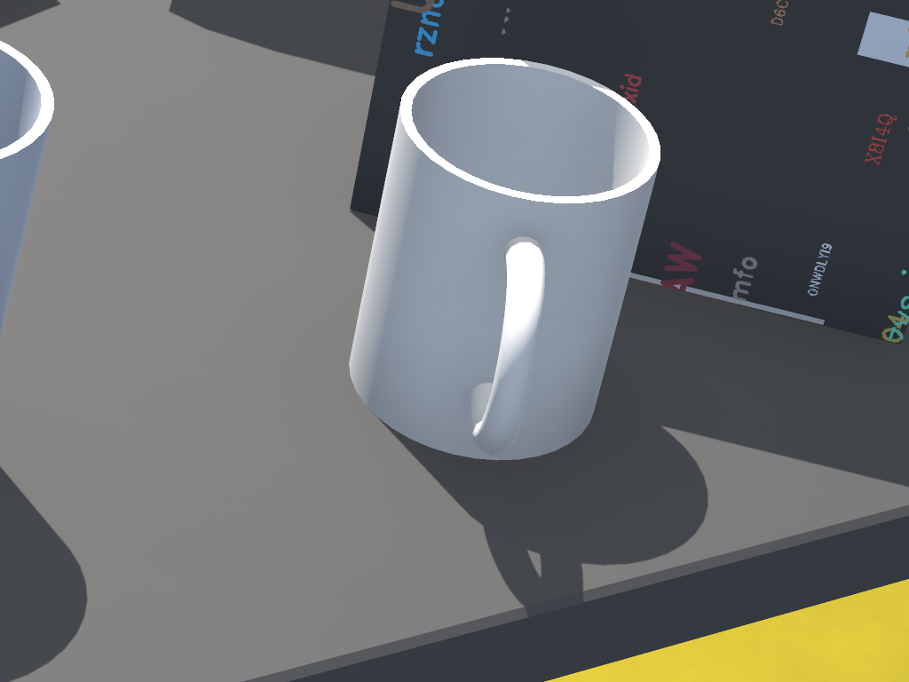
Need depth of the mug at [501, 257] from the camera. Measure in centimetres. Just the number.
74.8
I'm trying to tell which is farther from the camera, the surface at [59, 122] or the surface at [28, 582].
surface at [59, 122]
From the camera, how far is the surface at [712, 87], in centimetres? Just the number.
83.0
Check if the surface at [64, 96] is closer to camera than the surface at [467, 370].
No
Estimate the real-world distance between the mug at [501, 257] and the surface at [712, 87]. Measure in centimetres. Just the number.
11.4
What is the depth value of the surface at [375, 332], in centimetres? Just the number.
78.5
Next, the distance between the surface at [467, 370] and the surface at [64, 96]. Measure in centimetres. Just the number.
19.5
